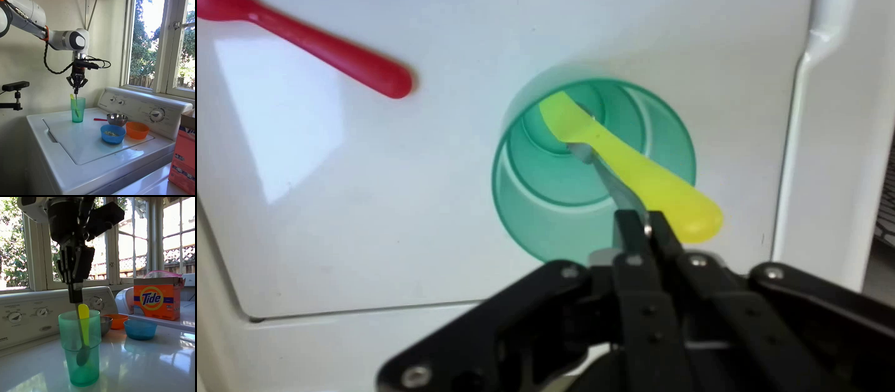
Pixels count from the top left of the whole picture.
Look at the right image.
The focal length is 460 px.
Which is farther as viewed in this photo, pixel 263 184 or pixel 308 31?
pixel 263 184

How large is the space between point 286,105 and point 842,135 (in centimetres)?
39.8

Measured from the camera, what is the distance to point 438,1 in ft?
0.95

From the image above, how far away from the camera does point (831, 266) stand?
382mm

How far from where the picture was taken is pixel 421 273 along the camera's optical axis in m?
0.36

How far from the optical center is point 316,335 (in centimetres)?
37.7

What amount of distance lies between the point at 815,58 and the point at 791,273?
267 mm

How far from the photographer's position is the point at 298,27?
28.5 centimetres

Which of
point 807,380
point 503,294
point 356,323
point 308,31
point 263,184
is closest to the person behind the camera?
point 807,380

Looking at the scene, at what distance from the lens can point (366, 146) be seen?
12.66 inches

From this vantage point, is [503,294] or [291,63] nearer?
[503,294]

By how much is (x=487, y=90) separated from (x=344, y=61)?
0.09m

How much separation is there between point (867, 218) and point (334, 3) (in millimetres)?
425

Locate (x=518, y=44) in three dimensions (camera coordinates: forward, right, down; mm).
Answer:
(302, -18, -100)

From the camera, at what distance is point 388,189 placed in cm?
33.3

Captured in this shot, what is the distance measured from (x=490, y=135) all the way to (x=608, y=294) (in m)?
0.22

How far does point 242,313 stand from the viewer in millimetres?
369

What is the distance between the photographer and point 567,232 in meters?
0.31

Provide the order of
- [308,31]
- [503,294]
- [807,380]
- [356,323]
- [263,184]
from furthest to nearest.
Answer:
[356,323], [263,184], [308,31], [503,294], [807,380]

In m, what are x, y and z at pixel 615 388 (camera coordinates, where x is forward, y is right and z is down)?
(0.084, 0.013, 0.035)

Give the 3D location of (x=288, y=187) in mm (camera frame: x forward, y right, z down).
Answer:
(330, -183, -7)

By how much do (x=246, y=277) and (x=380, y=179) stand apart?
135 mm

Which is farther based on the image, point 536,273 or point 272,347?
point 272,347
